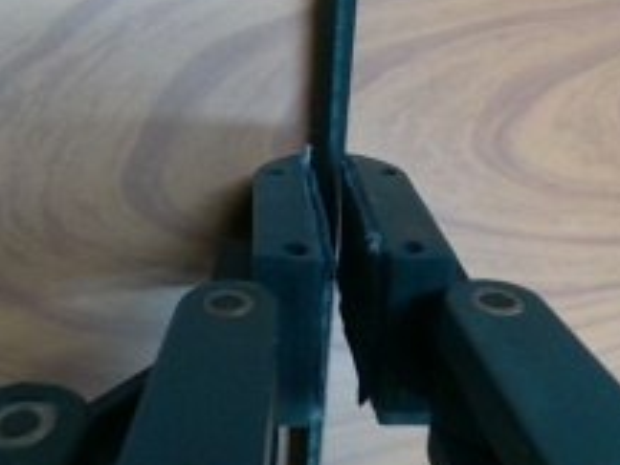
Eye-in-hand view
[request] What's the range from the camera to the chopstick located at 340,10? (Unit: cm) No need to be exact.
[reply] About 11 centimeters.
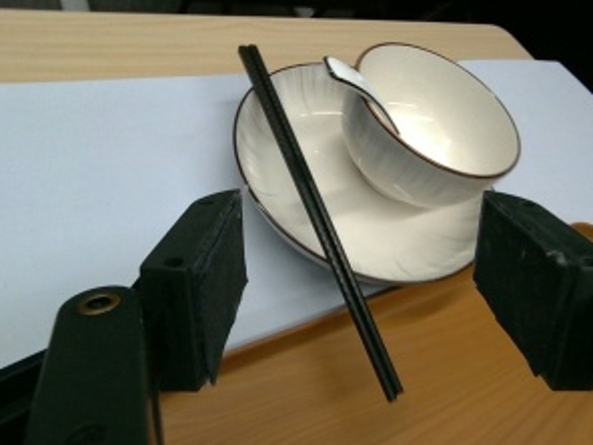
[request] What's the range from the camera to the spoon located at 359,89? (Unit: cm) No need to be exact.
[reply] About 22 centimeters.
